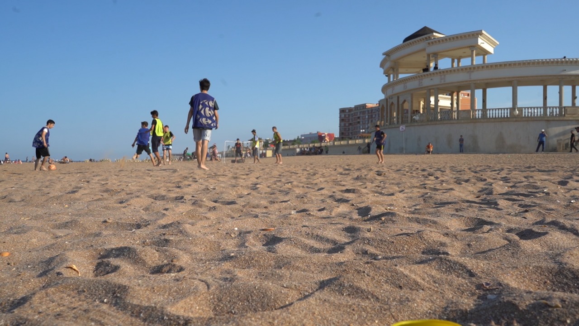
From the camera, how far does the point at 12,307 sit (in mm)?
1900

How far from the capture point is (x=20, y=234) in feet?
10.6

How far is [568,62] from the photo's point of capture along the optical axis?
29.1 metres

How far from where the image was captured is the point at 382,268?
229cm

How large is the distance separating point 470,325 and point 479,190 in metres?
4.59

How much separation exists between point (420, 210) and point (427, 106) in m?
31.2

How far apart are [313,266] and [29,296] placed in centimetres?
144

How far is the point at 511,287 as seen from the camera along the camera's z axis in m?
2.00

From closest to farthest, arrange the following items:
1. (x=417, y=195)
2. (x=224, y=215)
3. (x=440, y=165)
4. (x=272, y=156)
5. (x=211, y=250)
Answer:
(x=211, y=250)
(x=224, y=215)
(x=417, y=195)
(x=440, y=165)
(x=272, y=156)

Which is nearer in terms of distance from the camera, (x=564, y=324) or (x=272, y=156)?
(x=564, y=324)

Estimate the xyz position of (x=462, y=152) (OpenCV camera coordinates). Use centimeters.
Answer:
(1288, -76, 3119)

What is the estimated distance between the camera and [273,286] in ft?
6.75

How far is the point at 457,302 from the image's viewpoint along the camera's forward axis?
1.87m

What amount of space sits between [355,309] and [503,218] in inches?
98.5

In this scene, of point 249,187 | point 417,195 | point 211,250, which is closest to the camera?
point 211,250

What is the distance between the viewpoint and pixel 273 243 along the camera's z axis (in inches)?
119

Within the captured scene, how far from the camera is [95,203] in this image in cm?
490

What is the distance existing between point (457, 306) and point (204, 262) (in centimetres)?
146

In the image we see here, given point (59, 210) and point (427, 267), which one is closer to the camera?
point (427, 267)

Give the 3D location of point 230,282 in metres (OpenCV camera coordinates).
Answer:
(-0.30, 0.61, 2.15)

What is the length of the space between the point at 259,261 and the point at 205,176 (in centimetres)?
588

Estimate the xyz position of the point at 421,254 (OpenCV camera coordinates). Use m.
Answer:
(0.83, 0.57, 2.63)

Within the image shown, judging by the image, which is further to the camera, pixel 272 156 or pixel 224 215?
pixel 272 156
